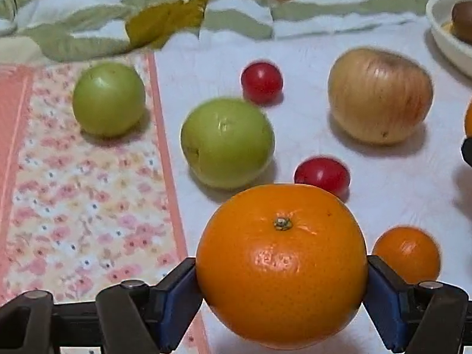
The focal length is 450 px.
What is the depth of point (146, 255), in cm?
23.0
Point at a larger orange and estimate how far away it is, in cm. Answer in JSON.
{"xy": [281, 254], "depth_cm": 12.4}
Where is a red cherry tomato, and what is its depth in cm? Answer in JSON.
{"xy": [261, 79], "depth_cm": 32.2}
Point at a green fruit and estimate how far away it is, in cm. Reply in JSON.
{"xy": [225, 136], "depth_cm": 24.2}
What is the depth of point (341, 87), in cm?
28.2
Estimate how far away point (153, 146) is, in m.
0.291
